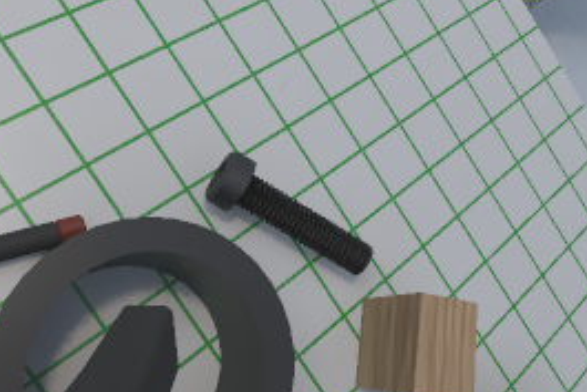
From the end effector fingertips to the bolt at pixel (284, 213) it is 15 cm.
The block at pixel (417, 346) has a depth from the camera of 25 cm.
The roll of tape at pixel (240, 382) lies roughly 13 cm from the fingertips.
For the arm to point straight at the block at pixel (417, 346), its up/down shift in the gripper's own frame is 9 cm down.
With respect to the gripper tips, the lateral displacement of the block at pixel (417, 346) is 2 cm right.
